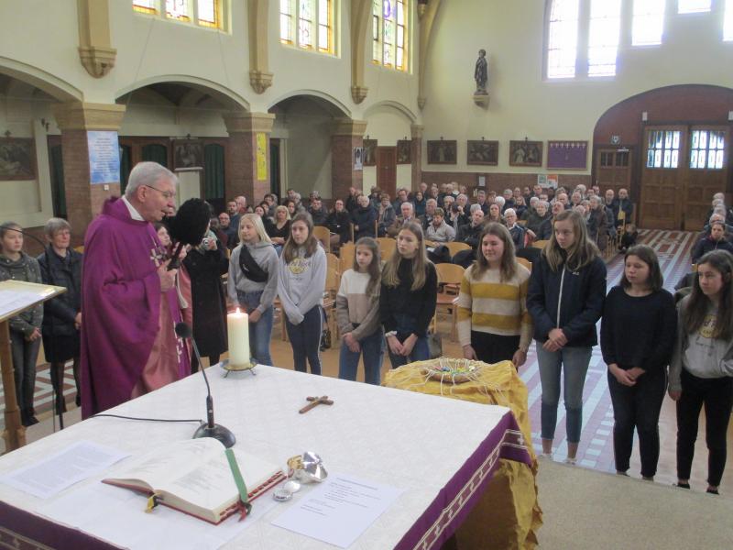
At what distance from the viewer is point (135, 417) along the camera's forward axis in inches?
88.0

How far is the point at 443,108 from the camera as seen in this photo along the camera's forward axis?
66.2ft

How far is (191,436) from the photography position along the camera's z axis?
2.07m

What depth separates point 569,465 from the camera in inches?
156

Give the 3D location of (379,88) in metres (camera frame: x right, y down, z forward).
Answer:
(0.36, -5.00, 17.62)

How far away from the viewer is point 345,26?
51.1 feet

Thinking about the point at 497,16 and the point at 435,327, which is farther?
the point at 497,16

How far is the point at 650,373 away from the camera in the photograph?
12.2ft

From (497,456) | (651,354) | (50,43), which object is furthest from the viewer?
(50,43)

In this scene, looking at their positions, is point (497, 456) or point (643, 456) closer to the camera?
point (497, 456)

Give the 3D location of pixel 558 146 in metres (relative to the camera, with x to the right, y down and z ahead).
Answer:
(5.53, -3.71, 18.94)

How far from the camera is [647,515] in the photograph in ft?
11.1

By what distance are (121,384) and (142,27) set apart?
8745 millimetres

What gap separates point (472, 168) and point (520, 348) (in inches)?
650

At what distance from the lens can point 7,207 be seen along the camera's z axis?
1075 centimetres

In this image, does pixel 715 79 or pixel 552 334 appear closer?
pixel 552 334

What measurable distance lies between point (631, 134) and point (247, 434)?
725 inches

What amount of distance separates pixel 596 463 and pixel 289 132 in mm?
14967

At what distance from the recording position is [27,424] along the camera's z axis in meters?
4.87

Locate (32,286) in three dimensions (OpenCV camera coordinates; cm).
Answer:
(-177, 6, 348)

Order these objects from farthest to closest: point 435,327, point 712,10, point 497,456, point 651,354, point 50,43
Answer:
point 712,10 > point 50,43 > point 435,327 > point 651,354 > point 497,456

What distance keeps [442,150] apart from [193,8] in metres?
10.5

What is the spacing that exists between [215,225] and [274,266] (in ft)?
16.7
